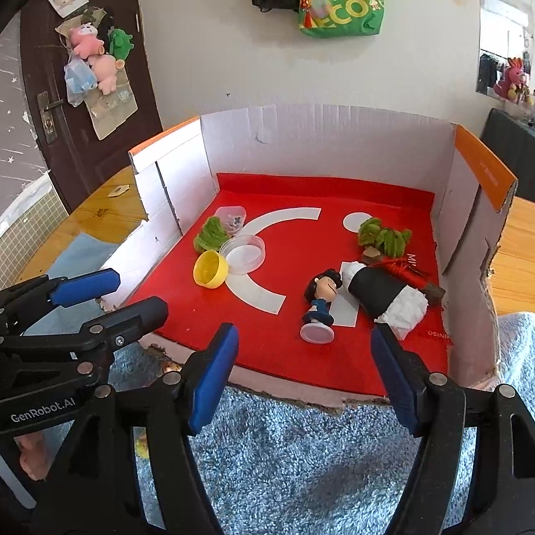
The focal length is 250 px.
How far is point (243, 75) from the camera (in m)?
0.996
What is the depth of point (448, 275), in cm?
18.9
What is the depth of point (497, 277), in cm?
19.7
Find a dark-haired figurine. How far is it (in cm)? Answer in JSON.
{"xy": [322, 288], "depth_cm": 17.3}
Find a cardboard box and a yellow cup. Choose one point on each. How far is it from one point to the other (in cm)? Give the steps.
Cardboard box: at (436, 157), depth ≈ 20.7 cm
Yellow cup: at (210, 272), depth ≈ 19.6 cm
Difference in the image plane ≈ 23.2 cm
Depth difference = 20.7 - 19.6 = 1.1 cm
Distance = √(difference in the image plane² + depth difference²) = √(23.2² + 1.1²) = 23.2 cm
